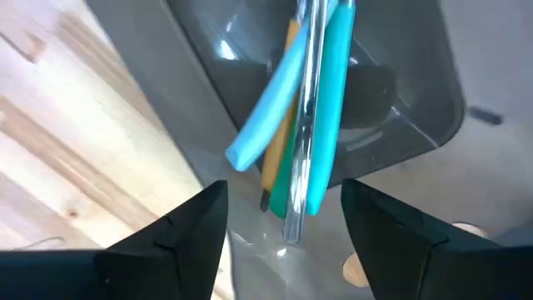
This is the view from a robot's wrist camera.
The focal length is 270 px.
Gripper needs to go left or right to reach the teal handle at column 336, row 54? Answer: Right!
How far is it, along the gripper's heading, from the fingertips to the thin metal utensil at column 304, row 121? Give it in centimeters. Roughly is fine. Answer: 2 cm more.
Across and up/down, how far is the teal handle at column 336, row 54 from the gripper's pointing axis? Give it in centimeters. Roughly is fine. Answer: The gripper should go 2 cm right and 5 cm up.
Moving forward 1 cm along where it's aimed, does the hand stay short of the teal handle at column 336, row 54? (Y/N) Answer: Y
